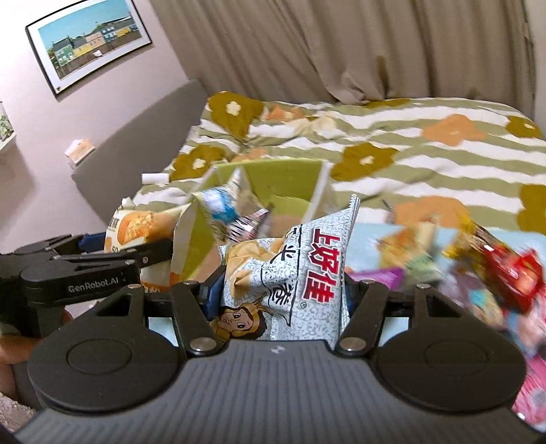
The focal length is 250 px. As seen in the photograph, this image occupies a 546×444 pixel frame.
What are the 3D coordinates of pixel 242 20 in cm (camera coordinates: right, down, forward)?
(-20.1, -112.0, 115.8)

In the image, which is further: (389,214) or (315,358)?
(389,214)

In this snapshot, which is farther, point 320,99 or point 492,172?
point 320,99

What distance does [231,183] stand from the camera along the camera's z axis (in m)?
0.468

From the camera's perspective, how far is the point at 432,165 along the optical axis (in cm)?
69.2

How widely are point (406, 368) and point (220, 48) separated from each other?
171.9 centimetres

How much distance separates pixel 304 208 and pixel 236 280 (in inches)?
14.71

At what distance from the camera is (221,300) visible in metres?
0.107

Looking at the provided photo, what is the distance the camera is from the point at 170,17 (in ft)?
3.960

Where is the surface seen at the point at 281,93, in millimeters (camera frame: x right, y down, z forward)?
(28, -758, 1490)

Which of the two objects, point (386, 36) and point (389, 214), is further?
point (386, 36)

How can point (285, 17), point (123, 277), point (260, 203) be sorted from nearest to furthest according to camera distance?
1. point (123, 277)
2. point (260, 203)
3. point (285, 17)

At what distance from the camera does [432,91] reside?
3.546 ft

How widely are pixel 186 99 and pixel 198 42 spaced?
406 millimetres

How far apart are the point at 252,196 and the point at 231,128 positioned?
86.4cm

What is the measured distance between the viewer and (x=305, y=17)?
3.179 ft

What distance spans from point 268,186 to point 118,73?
1331 mm

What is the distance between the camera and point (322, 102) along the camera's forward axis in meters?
1.366

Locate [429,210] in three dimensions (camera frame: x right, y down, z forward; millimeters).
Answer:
(417, -6, 605)

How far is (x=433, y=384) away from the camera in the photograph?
0.037 metres

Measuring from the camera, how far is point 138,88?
1.240 m

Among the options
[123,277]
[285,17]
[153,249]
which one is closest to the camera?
[123,277]

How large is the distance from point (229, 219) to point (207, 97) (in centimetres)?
145.9
